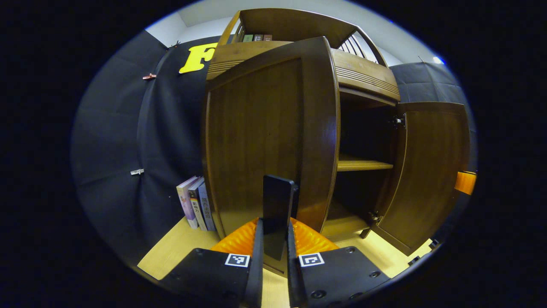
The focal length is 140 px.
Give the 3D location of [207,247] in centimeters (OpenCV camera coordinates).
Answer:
(-24.7, 39.8, 36.4)

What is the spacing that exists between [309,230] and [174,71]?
3.548 feet

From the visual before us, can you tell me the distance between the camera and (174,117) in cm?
62.7

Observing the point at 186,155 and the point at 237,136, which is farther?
the point at 186,155

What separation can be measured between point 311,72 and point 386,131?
387mm

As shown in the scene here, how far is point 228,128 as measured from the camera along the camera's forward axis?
235 mm

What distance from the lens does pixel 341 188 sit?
0.639m

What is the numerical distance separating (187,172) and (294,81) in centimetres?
81.2

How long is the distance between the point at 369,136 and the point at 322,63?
1.505 ft

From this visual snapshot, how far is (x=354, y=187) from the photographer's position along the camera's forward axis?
20.74 inches

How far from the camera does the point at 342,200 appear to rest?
0.607 metres

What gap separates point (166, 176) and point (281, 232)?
89.0cm

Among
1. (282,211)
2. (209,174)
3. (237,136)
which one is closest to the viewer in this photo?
(282,211)

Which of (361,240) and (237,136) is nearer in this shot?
(237,136)

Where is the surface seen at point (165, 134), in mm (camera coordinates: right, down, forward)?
(-643, -144, 632)

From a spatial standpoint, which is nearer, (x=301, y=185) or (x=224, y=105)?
(x=301, y=185)

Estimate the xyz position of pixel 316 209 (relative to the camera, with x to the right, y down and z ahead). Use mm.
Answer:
(54, 74, 147)

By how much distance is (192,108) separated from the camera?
0.642 m

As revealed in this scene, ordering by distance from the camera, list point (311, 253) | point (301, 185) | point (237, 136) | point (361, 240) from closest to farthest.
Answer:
point (311, 253) < point (301, 185) < point (237, 136) < point (361, 240)

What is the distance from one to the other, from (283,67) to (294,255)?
213 mm

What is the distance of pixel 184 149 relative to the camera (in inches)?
26.76

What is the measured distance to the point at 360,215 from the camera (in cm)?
43.4

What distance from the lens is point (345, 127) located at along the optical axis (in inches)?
23.69
